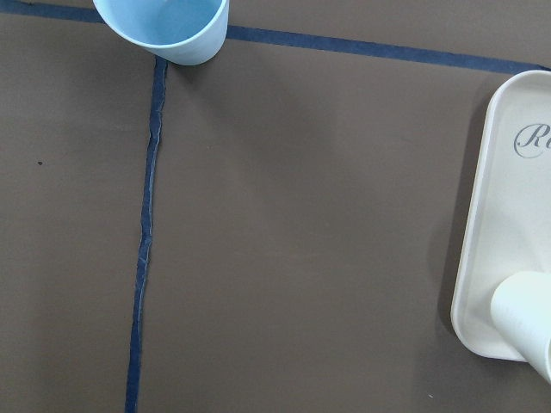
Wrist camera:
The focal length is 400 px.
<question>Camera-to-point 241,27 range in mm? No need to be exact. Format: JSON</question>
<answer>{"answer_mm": 296}</answer>
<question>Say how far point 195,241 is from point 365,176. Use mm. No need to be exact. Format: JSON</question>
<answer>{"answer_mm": 140}</answer>
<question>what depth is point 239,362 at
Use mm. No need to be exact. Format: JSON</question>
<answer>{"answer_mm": 319}</answer>
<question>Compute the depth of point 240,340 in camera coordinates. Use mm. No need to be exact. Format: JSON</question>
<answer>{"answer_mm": 318}</answer>
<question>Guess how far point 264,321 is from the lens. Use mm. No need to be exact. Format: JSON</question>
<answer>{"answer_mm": 317}</answer>
